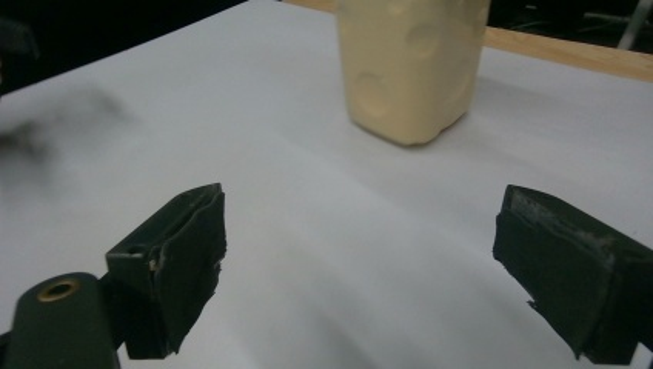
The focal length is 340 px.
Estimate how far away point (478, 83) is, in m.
0.30
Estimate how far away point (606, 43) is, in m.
1.45
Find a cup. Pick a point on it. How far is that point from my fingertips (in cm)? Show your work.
Where the fingertips would meet: pixel (352, 203), depth ~ 11.2 cm
Cup: pixel (411, 65), depth ~ 20.2 cm
Forward = object depth - fingertip depth = 20.2 - 11.2 = 9.0 cm
Right of the fingertips ~ 4.3 cm
Down from the fingertips ~ -7.9 cm
Straight-line distance = sqrt(forward**2 + right**2 + down**2) = sqrt(9.0**2 + 4.3**2 + (-7.9)**2) = 12.7 cm
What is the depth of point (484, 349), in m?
0.15
